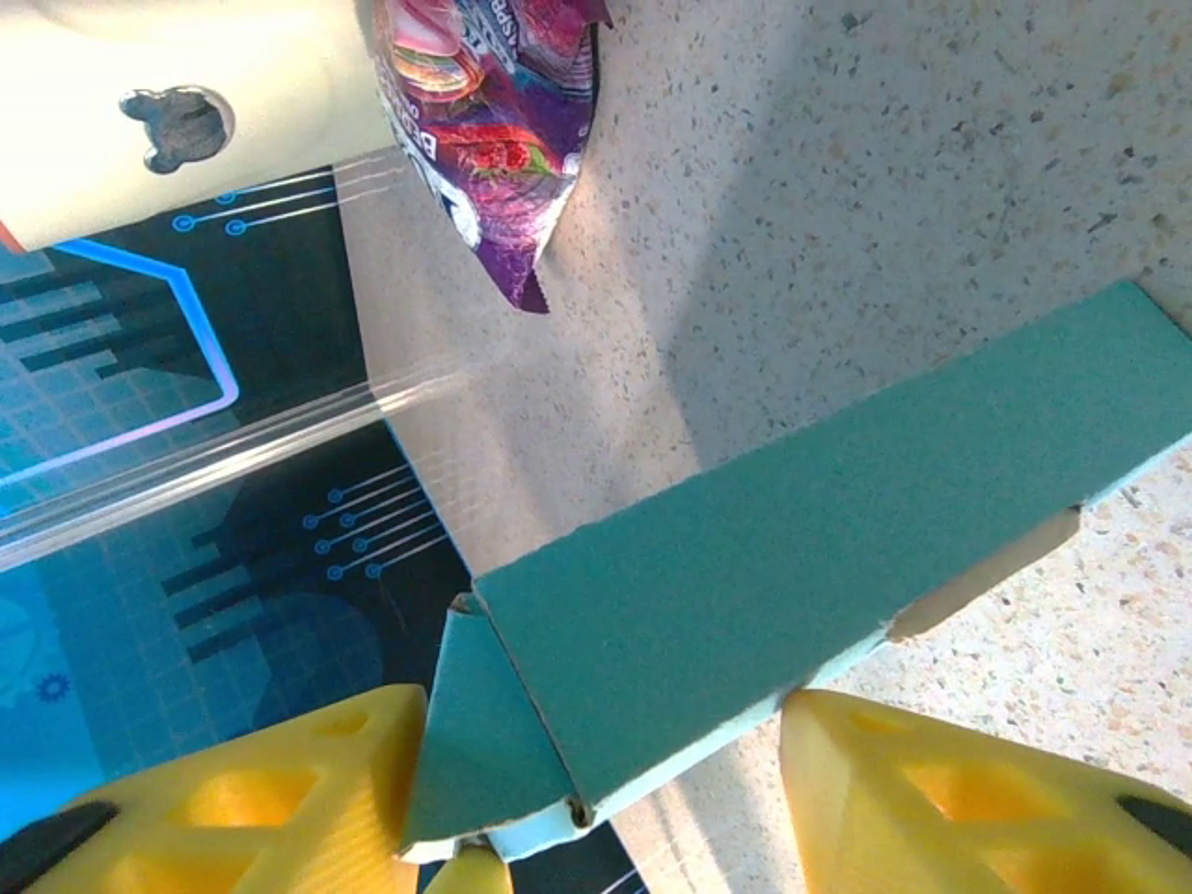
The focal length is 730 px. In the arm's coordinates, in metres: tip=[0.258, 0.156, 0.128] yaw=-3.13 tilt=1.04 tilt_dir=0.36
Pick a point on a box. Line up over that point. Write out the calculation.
Box: at (820, 559)
Where the gripper would land: (1136, 401)
Error right in the picture ≈ 0.002 m
Error up in the picture ≈ 0.016 m, ignoring height (the point only appears below the landing spot because of the viewpoint)
Picture right, in the arm's axes = (cos(yaw), sin(yaw)) = (cos(-3.13), sin(-3.13)) = (-1.000, -0.012)
Picture up, in the arm's axes = (-sin(yaw), cos(yaw)) = (0.012, -1.000)
Move = error right · picture right + error up · picture up = 0.002 · (-1.000, -0.012) + 0.016 · (0.012, -1.000) = (-0.002, -0.016) m
Goal = tip + move = (0.258, 0.156) + (-0.002, -0.016) = (0.256, 0.140) m
Distance to move = √((-0.002)² + (-0.016)²) = 0.016 m
Lined up to begin with (within 0.02 m)? 0.016 < 0.02, so yes
